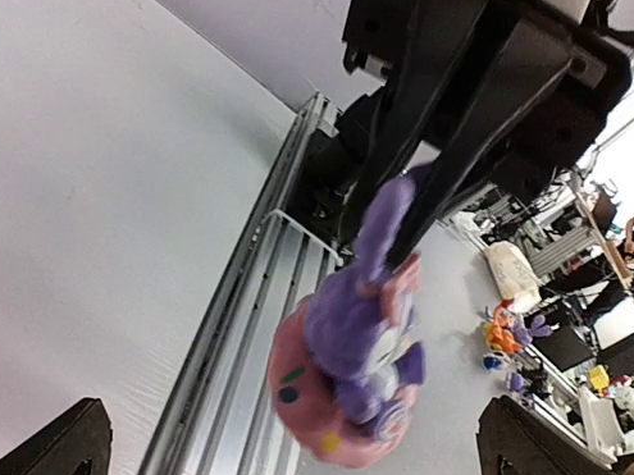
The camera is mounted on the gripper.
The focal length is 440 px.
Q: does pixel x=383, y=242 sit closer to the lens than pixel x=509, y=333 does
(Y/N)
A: Y
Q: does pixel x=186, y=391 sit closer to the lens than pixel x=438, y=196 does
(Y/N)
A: N
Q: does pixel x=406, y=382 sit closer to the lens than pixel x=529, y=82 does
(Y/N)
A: N
